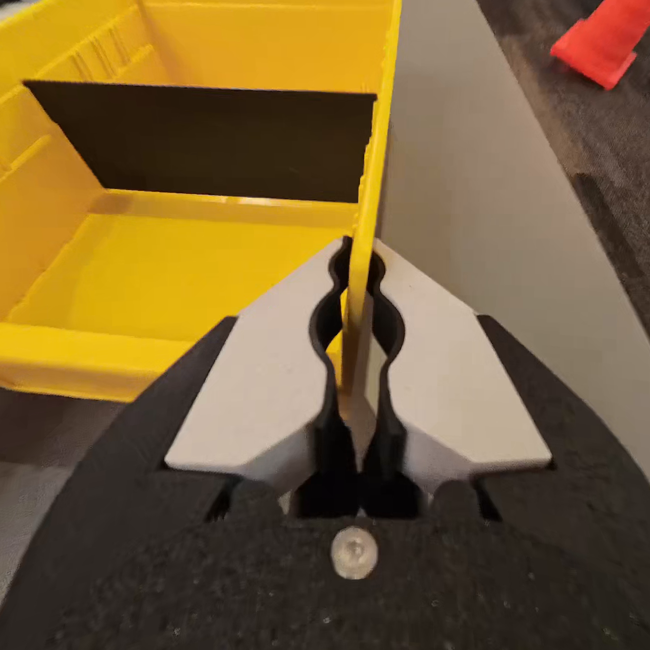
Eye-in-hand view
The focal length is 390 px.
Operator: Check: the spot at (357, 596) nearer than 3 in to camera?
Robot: Yes.
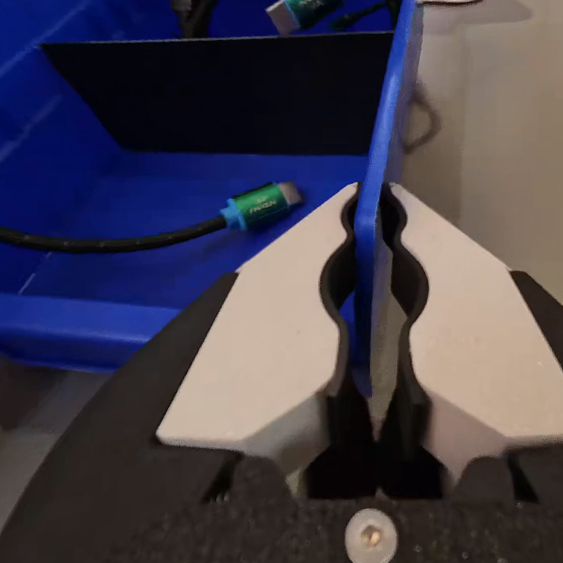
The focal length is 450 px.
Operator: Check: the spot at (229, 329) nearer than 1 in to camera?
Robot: No.
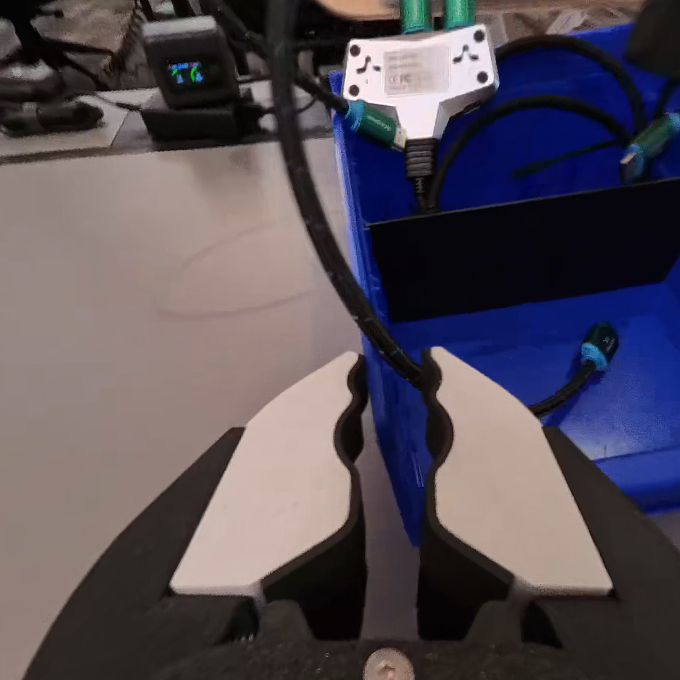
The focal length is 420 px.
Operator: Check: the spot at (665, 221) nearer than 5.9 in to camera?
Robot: No.
